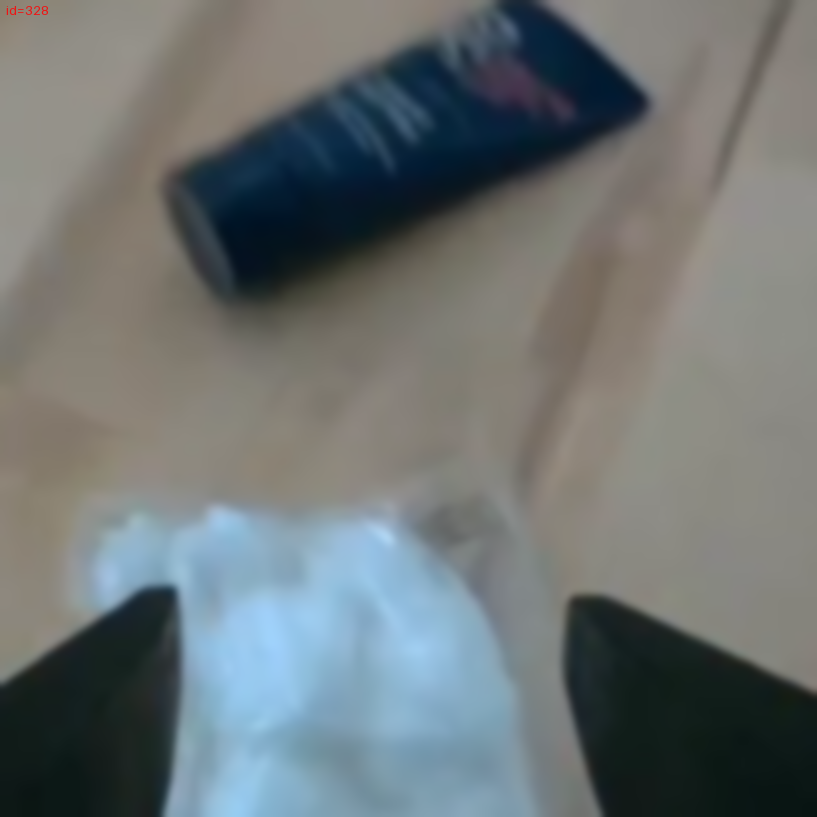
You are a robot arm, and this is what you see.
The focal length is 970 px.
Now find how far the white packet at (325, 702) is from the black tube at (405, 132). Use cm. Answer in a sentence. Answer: It's about 11 centimeters.
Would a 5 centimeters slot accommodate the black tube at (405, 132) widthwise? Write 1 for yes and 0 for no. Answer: 1
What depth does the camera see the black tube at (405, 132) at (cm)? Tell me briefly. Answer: Close to 19 centimeters.
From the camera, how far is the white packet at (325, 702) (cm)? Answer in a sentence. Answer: The camera is 16 centimeters from the white packet at (325, 702).
